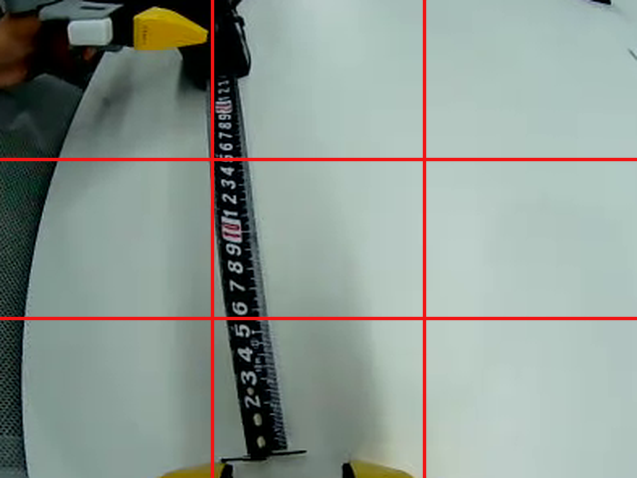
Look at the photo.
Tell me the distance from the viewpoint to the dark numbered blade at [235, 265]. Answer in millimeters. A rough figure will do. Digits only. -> 154
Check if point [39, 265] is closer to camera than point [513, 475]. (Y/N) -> N.
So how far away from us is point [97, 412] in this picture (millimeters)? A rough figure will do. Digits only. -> 147
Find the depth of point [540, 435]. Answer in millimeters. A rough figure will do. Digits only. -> 105
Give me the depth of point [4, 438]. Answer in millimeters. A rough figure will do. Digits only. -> 139
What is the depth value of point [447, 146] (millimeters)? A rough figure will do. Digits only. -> 172
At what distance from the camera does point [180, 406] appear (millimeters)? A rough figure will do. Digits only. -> 141
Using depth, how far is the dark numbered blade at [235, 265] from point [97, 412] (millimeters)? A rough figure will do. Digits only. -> 121
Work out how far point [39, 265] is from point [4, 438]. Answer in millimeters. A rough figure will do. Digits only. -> 145
